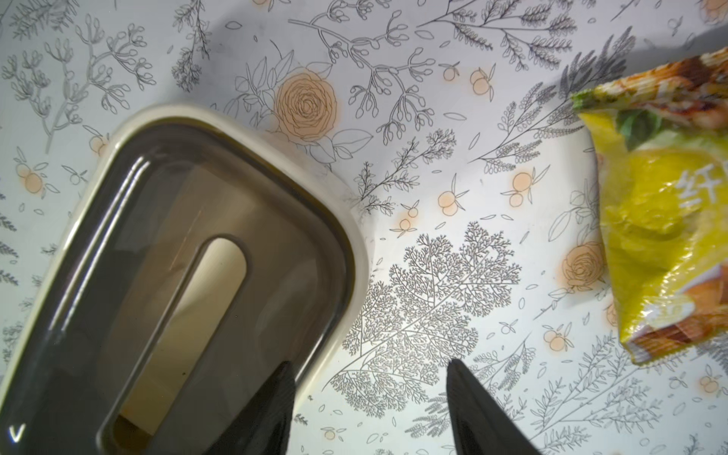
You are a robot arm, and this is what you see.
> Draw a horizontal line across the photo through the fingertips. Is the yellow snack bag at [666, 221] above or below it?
above
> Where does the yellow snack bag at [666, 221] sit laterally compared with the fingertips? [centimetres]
right 14.4 centimetres
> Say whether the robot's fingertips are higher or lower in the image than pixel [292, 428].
higher
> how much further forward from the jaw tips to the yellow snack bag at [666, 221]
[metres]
0.051 metres
